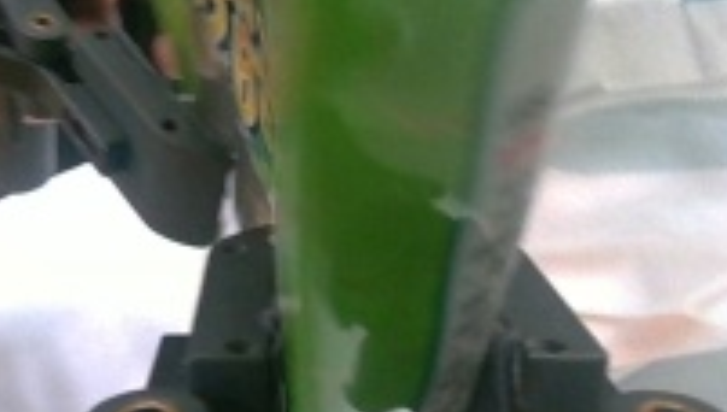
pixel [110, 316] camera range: 0.37 m.
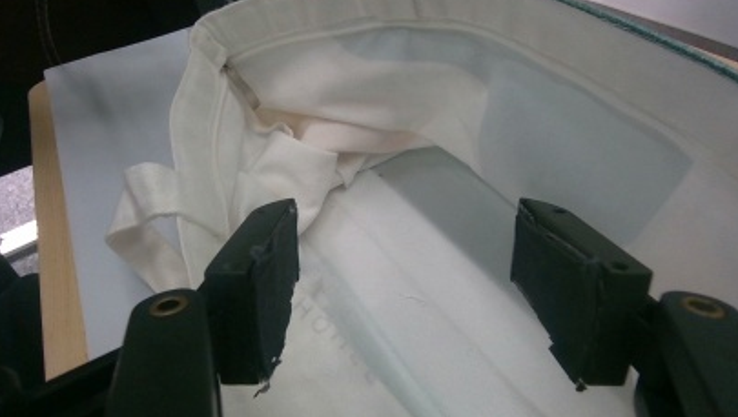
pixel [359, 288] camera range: 0.23 m.
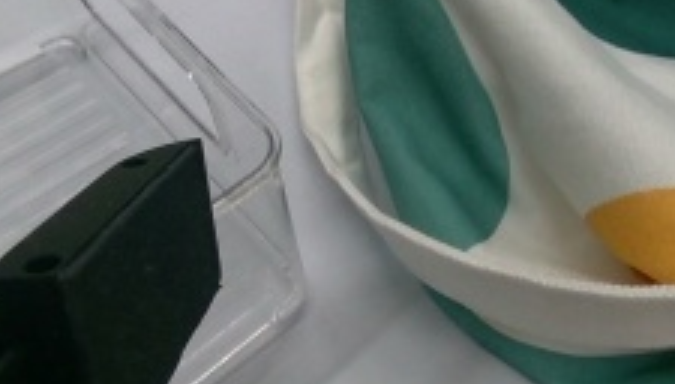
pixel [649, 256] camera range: 0.15 m.
